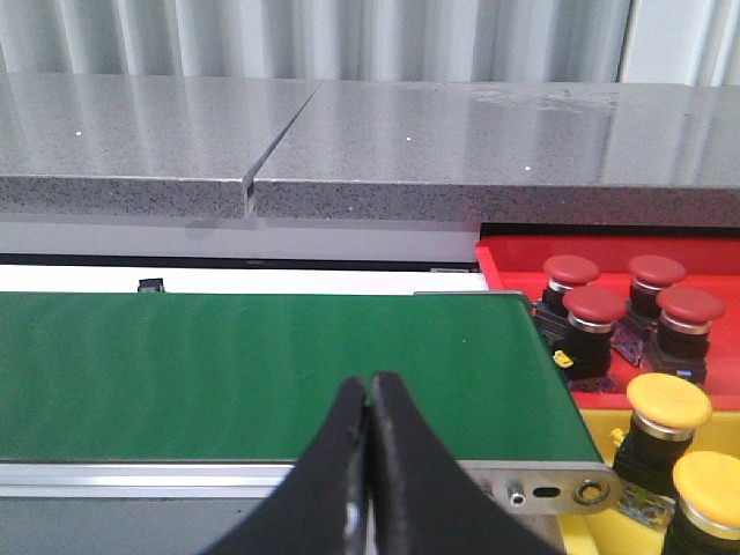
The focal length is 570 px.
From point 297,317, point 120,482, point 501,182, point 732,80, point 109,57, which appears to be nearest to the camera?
point 120,482

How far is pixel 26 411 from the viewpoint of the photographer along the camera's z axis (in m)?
0.28

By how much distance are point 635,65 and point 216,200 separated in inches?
33.94

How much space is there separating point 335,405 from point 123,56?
1.17m

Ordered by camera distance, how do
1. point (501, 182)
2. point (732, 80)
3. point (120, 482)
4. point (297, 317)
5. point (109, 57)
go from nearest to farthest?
1. point (120, 482)
2. point (297, 317)
3. point (501, 182)
4. point (732, 80)
5. point (109, 57)

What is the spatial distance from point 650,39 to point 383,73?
0.48 m

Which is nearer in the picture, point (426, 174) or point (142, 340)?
point (142, 340)

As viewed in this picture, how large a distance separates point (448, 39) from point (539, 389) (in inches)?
34.95

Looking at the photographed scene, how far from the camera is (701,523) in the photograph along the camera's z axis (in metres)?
0.23

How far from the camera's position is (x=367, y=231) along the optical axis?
0.56 m

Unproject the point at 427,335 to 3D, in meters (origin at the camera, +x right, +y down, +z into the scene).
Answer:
(0.036, 0.043, 0.341)

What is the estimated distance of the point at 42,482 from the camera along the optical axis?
25.2 centimetres

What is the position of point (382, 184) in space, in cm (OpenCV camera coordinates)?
(1.4, -7.2, 51.7)

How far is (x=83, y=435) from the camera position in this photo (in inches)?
10.49

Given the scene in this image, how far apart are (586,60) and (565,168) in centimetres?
61.8

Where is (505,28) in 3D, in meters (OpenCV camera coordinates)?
(0.256, -0.432, 1.052)

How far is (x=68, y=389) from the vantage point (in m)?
0.30

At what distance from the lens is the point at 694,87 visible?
100.2cm

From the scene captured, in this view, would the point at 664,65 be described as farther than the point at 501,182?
Yes

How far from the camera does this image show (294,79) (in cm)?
106.9

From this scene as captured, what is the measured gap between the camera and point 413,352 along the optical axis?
1.071 ft

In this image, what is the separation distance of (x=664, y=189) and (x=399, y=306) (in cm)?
29.4
